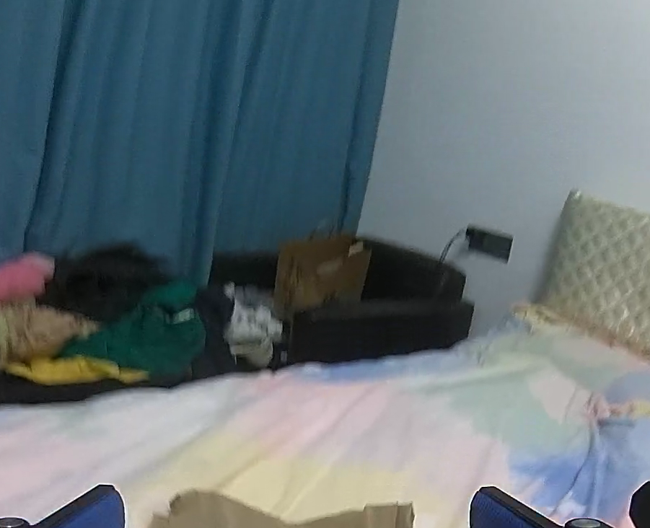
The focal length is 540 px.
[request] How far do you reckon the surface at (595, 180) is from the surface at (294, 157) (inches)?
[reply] I'd say 42.2 inches.
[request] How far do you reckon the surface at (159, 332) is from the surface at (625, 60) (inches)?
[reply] I'd say 60.9 inches.
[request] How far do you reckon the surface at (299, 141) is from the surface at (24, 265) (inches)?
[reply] I'd say 42.5 inches.
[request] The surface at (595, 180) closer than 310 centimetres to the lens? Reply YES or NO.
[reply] YES
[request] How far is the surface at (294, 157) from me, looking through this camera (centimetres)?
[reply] Close to 200.1 centimetres.
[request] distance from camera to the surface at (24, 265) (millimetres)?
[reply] About 1367 millimetres.
